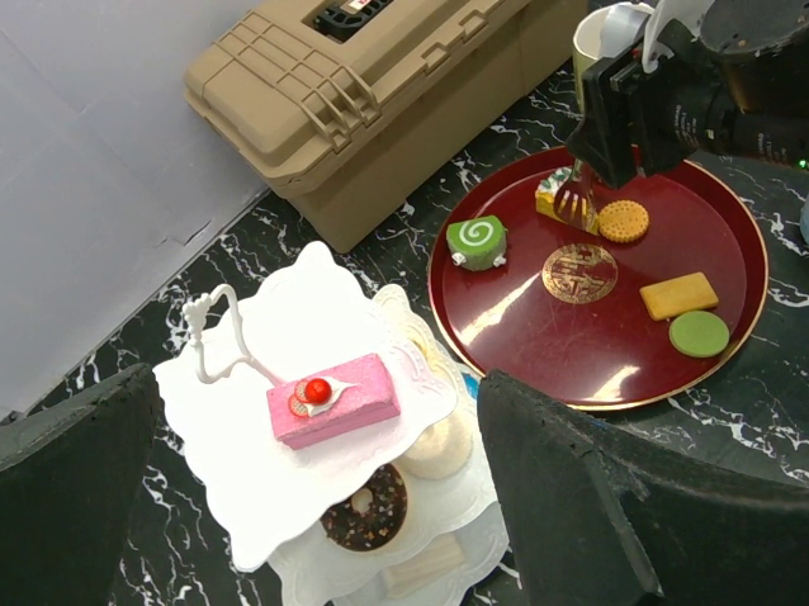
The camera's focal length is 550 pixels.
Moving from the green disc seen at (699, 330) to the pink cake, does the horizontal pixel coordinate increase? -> no
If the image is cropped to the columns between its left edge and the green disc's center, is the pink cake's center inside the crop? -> yes
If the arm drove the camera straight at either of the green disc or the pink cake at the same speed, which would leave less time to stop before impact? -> the pink cake
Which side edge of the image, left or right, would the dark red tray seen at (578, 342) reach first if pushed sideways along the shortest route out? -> right
